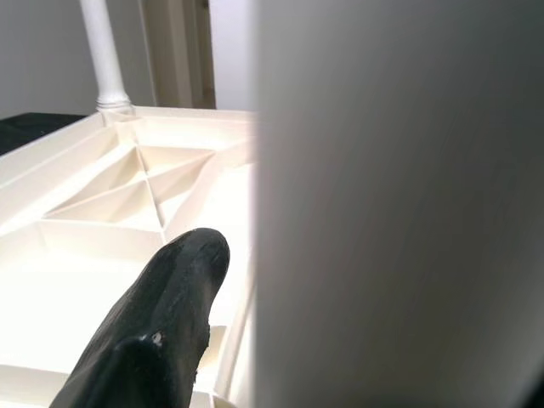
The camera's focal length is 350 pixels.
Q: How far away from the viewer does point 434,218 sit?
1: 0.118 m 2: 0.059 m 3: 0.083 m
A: 2
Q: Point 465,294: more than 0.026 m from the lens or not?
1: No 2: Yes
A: 2
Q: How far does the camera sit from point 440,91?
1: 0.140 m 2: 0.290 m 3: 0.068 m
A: 3
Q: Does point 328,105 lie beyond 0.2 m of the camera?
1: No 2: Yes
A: 1
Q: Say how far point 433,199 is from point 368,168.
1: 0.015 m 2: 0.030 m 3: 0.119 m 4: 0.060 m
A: 1
